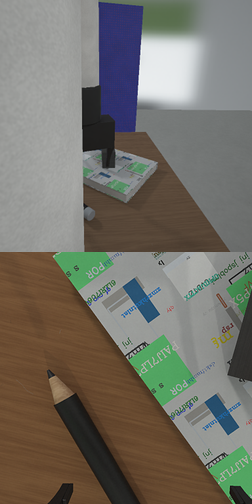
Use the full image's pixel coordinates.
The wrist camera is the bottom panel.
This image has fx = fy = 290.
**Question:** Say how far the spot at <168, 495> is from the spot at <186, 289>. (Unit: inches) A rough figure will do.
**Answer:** 6 in

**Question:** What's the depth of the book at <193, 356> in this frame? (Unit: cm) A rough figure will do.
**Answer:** 19 cm

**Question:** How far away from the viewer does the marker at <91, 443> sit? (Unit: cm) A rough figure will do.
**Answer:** 20 cm

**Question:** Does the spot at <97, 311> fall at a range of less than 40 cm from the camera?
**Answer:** yes

